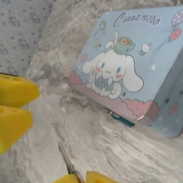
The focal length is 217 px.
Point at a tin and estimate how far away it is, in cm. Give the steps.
Location: (150, 64)
Endpoints: (119, 115), (179, 6)
Size in the image = √((179 − 119)² + (115 − 6)²) = 124 px
True size ≈ 12.8 cm
Depth = focal length × true size / size in the image = 217 × 12.8 / 124 = 22.4 cm
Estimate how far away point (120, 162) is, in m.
0.301
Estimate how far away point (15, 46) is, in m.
0.803
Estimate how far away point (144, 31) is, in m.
0.247
